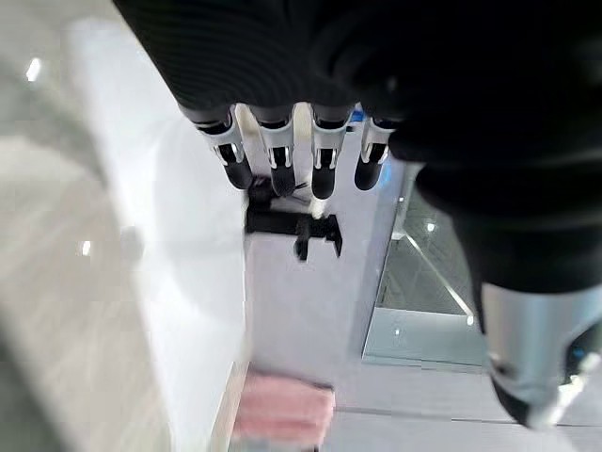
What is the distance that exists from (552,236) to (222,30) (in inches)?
3.71

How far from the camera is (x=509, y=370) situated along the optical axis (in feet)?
0.374

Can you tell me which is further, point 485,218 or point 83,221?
point 83,221

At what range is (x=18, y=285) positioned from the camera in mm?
121

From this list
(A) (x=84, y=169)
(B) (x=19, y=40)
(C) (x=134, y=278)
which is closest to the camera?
(B) (x=19, y=40)

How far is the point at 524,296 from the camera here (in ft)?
0.280

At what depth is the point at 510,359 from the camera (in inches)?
4.30

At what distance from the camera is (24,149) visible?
11.4 cm

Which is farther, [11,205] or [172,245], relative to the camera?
[172,245]

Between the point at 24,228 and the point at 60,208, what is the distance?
18mm

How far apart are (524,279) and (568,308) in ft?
0.054

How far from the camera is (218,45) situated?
0.075 metres

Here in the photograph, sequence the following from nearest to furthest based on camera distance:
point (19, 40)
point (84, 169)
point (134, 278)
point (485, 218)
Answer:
1. point (485, 218)
2. point (19, 40)
3. point (84, 169)
4. point (134, 278)

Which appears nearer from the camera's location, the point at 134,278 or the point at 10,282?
the point at 10,282

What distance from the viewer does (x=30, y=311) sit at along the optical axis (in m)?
0.128

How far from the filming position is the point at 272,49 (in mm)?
74

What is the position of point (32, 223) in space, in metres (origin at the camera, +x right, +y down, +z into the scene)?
(-0.116, -0.008, 0.123)

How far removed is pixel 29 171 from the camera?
0.385 feet

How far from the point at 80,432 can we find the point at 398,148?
0.221 meters

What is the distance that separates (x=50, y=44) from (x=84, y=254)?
94mm

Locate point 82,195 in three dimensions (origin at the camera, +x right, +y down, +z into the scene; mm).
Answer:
(-113, -24, 146)

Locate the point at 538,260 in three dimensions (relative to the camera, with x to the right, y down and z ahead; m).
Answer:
(0.061, 0.005, 0.078)

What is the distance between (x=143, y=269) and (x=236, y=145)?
0.402 ft
